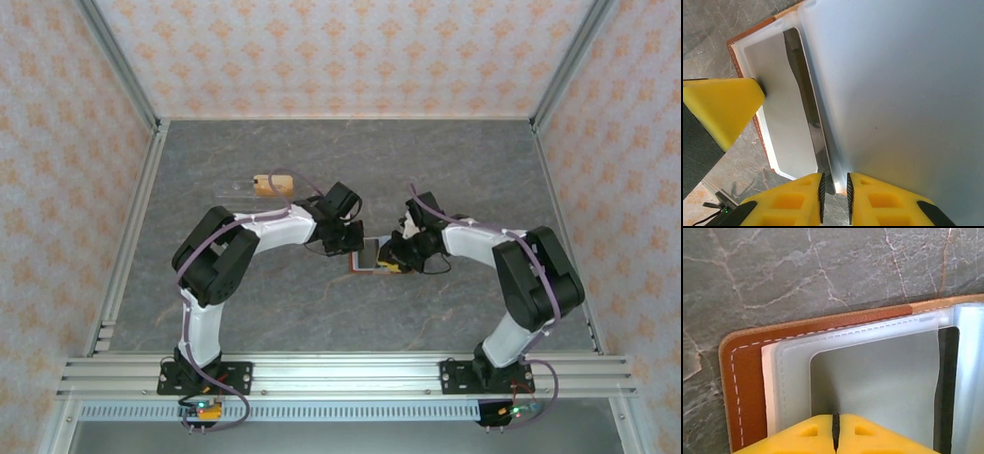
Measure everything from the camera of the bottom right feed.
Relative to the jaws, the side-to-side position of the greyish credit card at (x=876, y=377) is 0.5 inches to the right.
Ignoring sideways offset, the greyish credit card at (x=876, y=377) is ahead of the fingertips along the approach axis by 0.5 inches.
